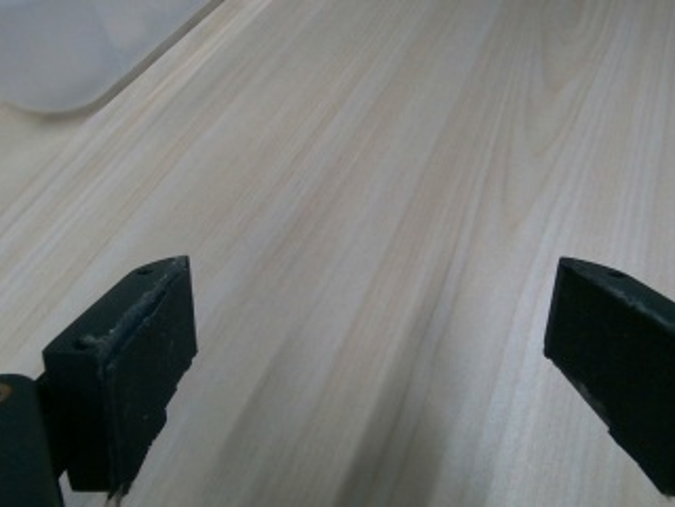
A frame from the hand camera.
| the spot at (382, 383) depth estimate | 14 centimeters |
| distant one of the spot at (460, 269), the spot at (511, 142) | The spot at (511, 142) |
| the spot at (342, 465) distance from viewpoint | 12 centimeters |
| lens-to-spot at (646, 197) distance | 18 centimeters |
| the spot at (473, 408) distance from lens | 13 centimeters |
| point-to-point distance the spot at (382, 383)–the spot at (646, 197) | 13 centimeters |
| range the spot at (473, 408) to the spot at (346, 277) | 6 centimeters |
